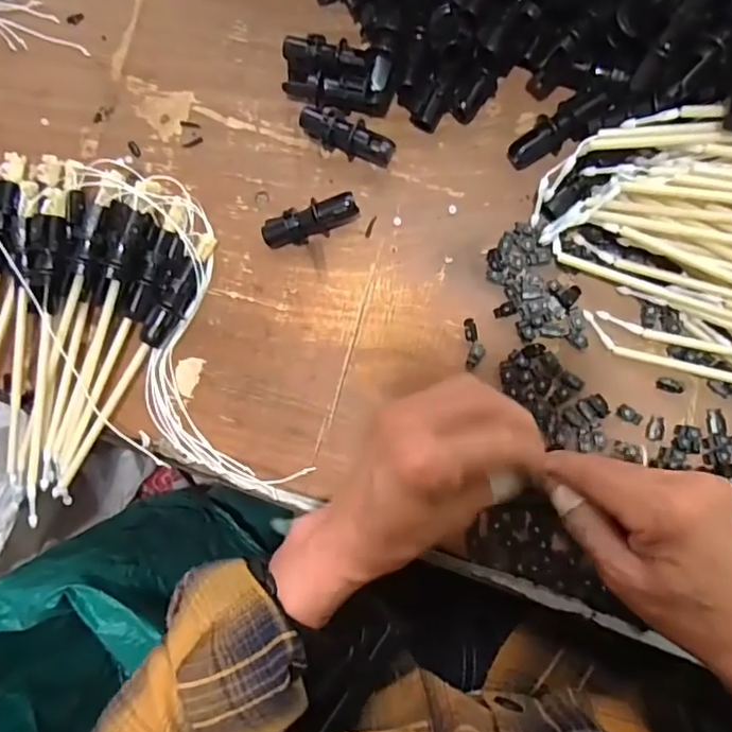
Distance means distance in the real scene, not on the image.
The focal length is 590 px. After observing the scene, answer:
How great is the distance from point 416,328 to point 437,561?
154 millimetres

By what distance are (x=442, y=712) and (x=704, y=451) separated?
0.22 m

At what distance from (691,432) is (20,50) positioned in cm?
55.3

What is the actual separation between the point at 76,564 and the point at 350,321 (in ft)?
1.25

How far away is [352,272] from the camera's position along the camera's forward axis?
412 millimetres

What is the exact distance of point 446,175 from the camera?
16.09 inches

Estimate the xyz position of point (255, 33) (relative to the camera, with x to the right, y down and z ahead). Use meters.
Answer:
(-0.081, -0.243, 0.435)

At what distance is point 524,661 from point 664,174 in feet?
0.98

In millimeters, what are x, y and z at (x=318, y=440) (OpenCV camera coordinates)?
(-32, 51, 407)

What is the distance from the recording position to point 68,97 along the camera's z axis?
1.490 ft

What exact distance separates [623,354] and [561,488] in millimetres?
124

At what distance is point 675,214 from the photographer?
352 millimetres

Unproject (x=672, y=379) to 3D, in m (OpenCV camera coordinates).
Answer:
(0.192, 0.008, 0.369)

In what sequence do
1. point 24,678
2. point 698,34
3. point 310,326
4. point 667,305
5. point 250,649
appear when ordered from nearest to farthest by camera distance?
point 250,649 → point 698,34 → point 667,305 → point 310,326 → point 24,678

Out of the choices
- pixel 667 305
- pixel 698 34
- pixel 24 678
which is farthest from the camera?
pixel 24 678

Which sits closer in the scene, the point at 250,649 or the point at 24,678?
the point at 250,649

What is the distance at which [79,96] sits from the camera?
17.83 inches

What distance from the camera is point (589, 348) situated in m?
0.38

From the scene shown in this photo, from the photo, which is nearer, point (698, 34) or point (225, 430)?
point (698, 34)

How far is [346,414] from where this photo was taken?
15.95 inches

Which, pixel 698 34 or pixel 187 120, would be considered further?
pixel 187 120

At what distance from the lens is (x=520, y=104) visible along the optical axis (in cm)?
40.3

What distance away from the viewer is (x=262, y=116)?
0.43 meters
